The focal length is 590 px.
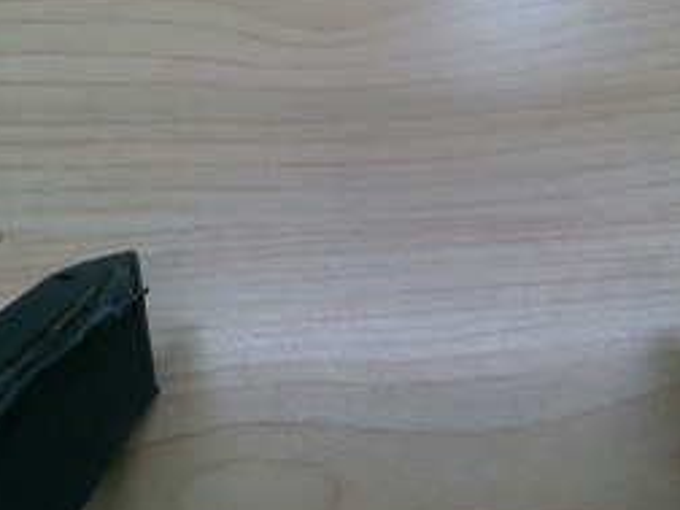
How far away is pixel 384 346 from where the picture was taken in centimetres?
12.9

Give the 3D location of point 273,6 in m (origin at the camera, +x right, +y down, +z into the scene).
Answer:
(-0.020, -0.075, 0.180)

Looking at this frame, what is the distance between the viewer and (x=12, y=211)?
15.5 cm

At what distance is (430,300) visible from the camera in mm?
133

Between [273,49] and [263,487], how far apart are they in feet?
0.390

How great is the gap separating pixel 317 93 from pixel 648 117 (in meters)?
0.090

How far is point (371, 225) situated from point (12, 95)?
111 millimetres

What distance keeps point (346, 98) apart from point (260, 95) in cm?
2.4

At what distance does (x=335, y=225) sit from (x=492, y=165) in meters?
0.043

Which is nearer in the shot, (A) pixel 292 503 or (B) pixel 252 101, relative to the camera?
(A) pixel 292 503

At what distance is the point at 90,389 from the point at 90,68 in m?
0.123

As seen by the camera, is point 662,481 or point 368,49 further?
point 368,49

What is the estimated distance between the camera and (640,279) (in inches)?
5.18

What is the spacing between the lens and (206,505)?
0.119 m

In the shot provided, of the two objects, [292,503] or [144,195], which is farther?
[144,195]

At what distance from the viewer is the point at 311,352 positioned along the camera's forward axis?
0.429 ft

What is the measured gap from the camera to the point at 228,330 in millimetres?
135

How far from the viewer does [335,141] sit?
0.156 metres

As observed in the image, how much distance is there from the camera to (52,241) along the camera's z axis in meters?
0.144

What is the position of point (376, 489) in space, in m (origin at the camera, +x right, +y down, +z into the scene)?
(0.007, 0.047, 0.117)

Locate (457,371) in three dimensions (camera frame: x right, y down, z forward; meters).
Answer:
(0.026, 0.025, 0.126)
